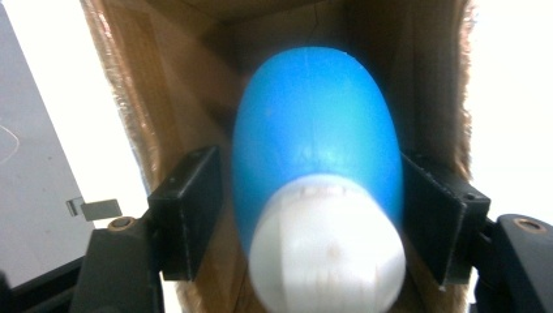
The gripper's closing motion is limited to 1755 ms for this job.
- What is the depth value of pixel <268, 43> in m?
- Around 0.221 meters.
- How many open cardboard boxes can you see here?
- There is one open cardboard box.
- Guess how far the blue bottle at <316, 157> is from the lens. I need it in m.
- Around 0.071 meters.
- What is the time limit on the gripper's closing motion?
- The closing motion is limited to 1755 ms.
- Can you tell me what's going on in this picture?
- A blue and white rounded object, which looks like a bottle, sits over an open brown cardboard box between two black gripper fingers.
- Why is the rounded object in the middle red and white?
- It isn't red and white; it is blue and white.
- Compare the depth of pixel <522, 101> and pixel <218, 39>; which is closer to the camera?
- Pixel <218, 39>.
